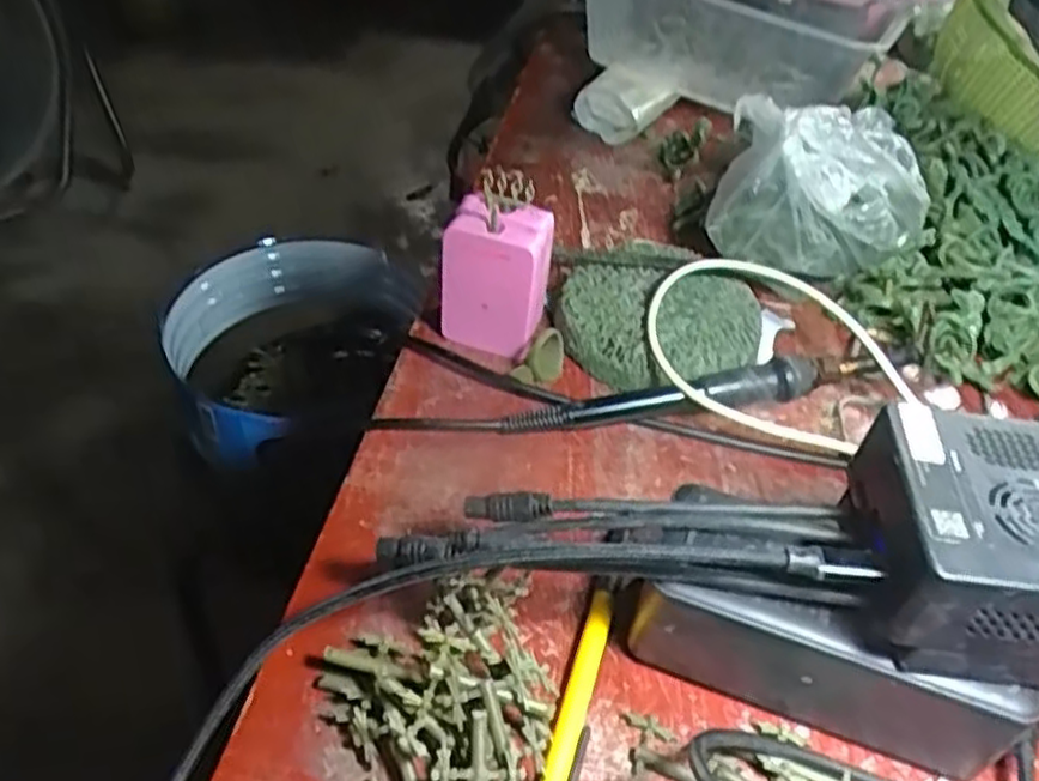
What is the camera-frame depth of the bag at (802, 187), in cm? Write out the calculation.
Edges: (708, 207), (929, 205)
Physical size parallel to the image plane ≈ 12.0 cm
Apparent size = √((929 - 708)² + (207 - 205)²) = 221 px
Focal length ≈ 880 px
Distance = focal length · physical size / apparent size = 880 · 12.0 / 221 = 47.8 cm
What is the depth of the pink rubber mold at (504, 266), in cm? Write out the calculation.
Edges: (477, 192), (479, 351)
Physical size parallel to the image plane ≈ 7.8 cm
Apparent size = √((479 - 477)² + (351 - 192)²) = 159 px
Distance = focal length · physical size / apparent size = 880 · 7.8 / 159 = 43.2 cm
